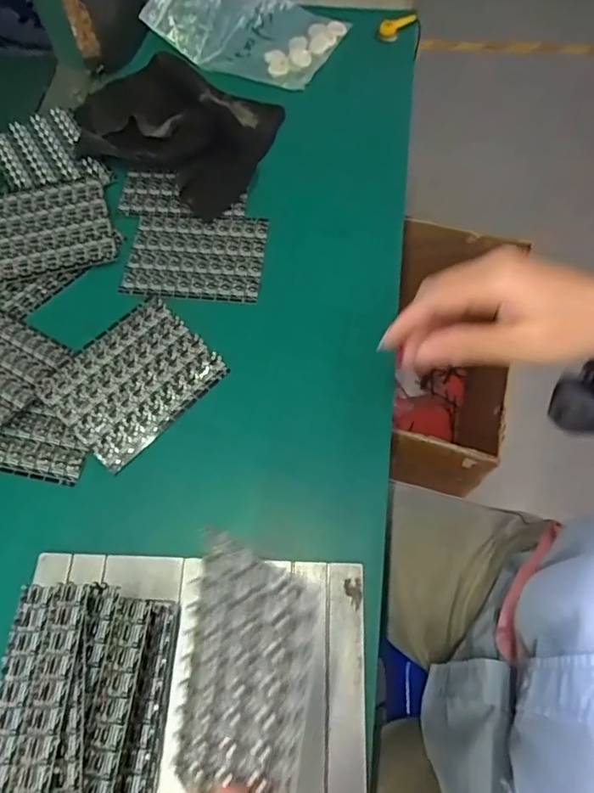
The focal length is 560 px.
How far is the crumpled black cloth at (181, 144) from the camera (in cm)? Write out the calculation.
Endpoints: (88, 95), (251, 179)
Real size ≈ 16.4 cm
Apparent size = √((251 − 88)² + (179 − 95)²) = 183 px
Depth = focal length × real size / apparent size = 560 × 16.4 / 183 = 50.2 cm
